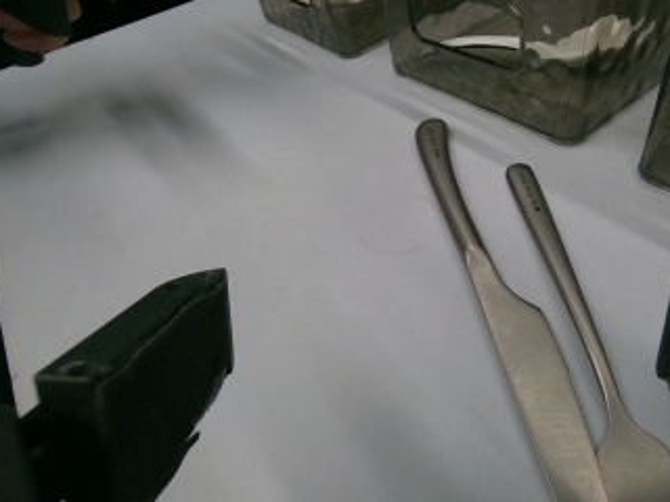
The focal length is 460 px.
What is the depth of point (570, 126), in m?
0.224
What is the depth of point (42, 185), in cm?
29.2
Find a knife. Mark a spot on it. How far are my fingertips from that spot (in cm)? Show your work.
Where the fingertips would meet: at (433, 277), depth ≈ 11.2 cm
Knife: at (528, 350), depth ≈ 15.8 cm
Ahead = object depth − fingertip depth = 15.8 − 11.2 = 4.6 cm
Right of the fingertips ≈ 3.7 cm
Down from the fingertips ≈ 2.8 cm
Total distance = √(ahead² + right² + down²) = √(4.6² + 3.7² + 2.8²) = 6.5 cm
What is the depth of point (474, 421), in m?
0.145
